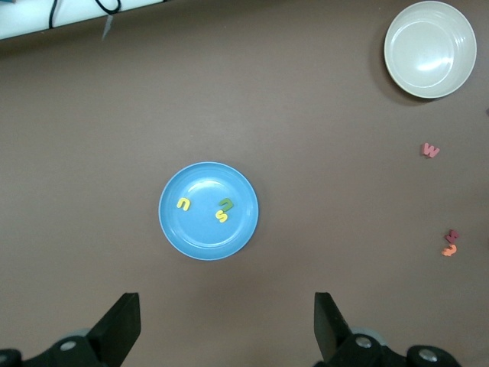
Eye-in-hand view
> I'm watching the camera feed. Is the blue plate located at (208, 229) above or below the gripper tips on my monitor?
Above.
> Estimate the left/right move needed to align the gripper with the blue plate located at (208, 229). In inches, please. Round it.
Left 3 inches.
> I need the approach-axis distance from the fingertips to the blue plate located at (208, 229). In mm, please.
439 millimeters.
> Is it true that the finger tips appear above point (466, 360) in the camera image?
Yes.
